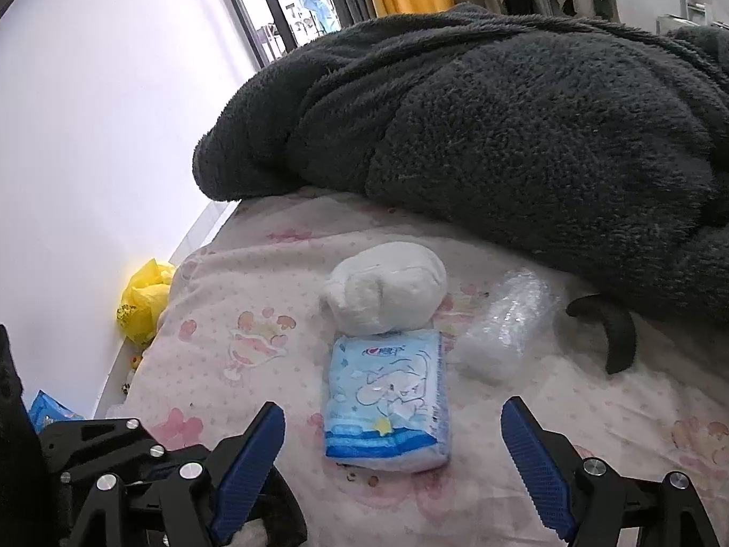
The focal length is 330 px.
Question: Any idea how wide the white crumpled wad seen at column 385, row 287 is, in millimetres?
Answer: I'd estimate 71 millimetres.

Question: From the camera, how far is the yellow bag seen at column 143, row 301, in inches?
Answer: Roughly 33.9 inches.

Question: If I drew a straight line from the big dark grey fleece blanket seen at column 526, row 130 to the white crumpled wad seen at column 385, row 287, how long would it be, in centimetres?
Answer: They're about 12.0 centimetres apart.

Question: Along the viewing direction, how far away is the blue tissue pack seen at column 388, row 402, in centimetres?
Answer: Maybe 14.8 centimetres.

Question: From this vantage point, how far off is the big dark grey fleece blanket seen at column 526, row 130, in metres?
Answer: Its depth is about 0.152 metres.

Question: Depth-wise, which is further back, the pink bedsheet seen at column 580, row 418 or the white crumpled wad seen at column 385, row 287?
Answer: The white crumpled wad is deeper.

